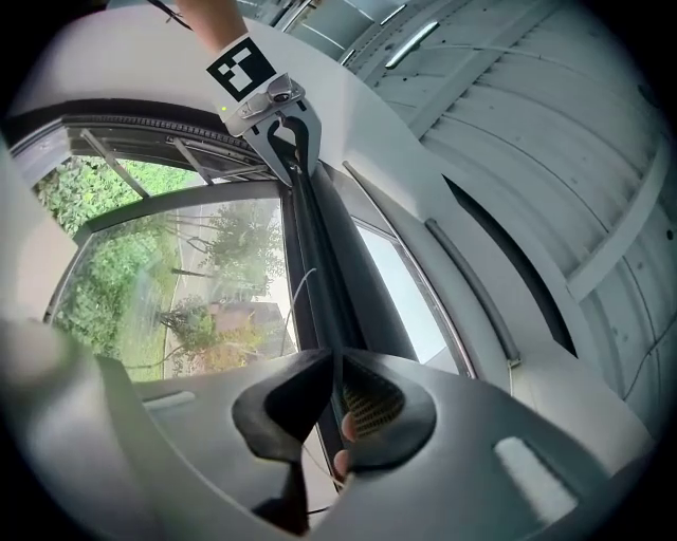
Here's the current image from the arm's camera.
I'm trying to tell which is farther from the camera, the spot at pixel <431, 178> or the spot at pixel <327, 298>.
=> the spot at pixel <431, 178>
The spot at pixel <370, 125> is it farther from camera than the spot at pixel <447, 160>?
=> no
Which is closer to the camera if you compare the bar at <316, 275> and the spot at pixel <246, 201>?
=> the bar at <316, 275>
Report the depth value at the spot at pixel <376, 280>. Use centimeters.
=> about 18.1 cm
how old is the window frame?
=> i can't tell its age from the photo.
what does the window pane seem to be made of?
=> clear glass or something like it
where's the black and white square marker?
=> it's on the other gripper near the top, just below someone's arm.
